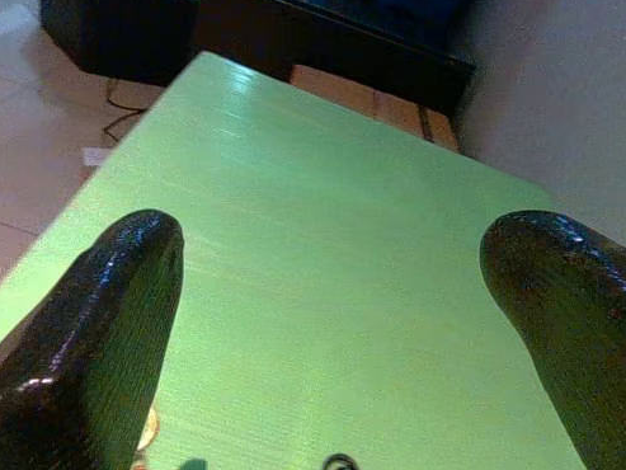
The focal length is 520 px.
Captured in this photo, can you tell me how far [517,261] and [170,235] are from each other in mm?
62

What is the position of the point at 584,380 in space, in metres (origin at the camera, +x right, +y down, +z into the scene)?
(0.041, 0.022, 0.078)

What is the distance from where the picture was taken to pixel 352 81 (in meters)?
0.914

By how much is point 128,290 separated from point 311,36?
89.2 cm

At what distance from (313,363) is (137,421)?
0.255 meters

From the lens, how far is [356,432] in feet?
0.997

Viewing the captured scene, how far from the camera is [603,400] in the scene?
7.4 cm

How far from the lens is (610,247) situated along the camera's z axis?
0.258ft

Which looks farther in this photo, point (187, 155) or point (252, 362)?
point (187, 155)

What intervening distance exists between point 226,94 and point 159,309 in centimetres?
48.1

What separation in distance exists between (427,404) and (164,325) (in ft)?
0.916

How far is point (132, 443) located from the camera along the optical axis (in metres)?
0.078

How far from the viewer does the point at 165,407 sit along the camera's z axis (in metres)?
0.274

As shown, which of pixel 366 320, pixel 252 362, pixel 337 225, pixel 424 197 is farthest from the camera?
pixel 424 197

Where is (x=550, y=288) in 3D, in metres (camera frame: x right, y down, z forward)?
(0.038, 0.009, 0.084)

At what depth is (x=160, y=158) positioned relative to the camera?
1.373ft

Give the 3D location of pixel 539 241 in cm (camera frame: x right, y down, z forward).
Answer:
(3.8, 0.1, 8.7)

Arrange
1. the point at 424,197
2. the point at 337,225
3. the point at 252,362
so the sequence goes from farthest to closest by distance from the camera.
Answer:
the point at 424,197, the point at 337,225, the point at 252,362

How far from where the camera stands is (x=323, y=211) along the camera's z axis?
44.5 centimetres

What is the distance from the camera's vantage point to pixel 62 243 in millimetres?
325

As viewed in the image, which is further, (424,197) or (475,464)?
(424,197)

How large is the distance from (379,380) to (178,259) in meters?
0.262

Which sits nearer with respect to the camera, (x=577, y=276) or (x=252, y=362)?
(x=577, y=276)
